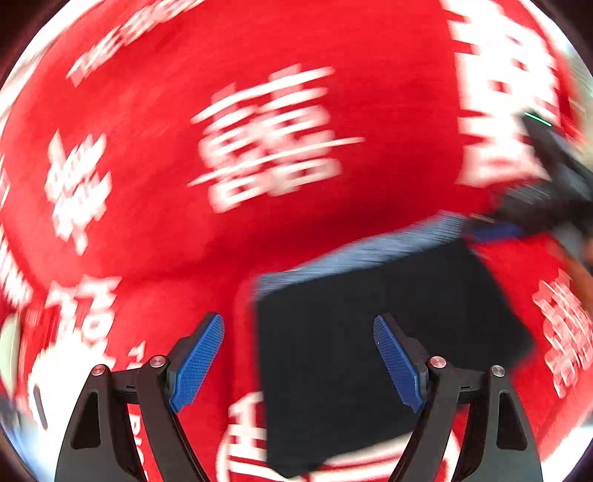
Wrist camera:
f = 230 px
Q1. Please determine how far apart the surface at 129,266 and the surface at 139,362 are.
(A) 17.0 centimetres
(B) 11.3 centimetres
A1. (A)

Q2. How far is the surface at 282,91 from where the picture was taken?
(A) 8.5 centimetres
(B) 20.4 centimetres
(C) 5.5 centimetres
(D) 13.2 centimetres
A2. (B)

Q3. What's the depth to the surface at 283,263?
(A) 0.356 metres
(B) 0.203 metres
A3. (A)

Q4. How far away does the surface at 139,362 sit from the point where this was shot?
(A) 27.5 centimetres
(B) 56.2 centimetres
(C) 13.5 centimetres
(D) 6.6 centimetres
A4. (A)

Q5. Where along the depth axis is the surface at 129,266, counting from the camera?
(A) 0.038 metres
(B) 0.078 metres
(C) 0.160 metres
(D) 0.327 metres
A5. (D)

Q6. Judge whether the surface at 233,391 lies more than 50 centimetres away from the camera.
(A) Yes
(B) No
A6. (B)

